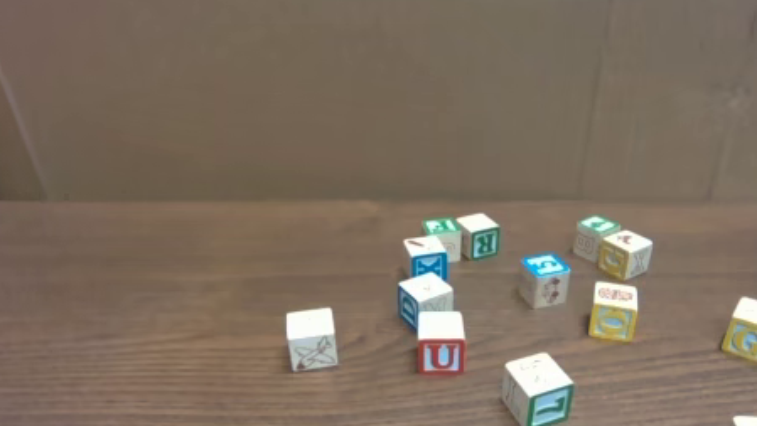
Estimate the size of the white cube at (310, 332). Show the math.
Real span: about 4.0 cm
Edge pixels: (307, 309), (315, 368)
Apparent span = sqrt((315 - 307)^2 + (368 - 309)^2) = 60 px
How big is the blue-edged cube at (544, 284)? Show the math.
Real span: about 4.1 cm
Edge pixels: (544, 253), (544, 305)
Apparent span = 305 - 253 = 52 px
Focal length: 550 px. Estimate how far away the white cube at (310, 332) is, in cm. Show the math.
Depth = focal length * real span / apparent span = 550 * 4.0 / 60 = 36.7 cm
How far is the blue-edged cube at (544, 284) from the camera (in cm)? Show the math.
Depth = focal length * real span / apparent span = 550 * 4.1 / 52 = 43.4 cm
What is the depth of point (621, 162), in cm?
60.2
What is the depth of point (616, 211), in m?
0.594
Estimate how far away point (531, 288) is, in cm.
42.9
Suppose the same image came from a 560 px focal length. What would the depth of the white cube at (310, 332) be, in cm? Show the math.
Depth = focal length * real span / apparent span = 560 * 4.0 / 60 = 37.3 cm
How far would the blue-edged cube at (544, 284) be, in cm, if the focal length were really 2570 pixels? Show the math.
Depth = focal length * real span / apparent span = 2570 * 4.1 / 52 = 202.6 cm
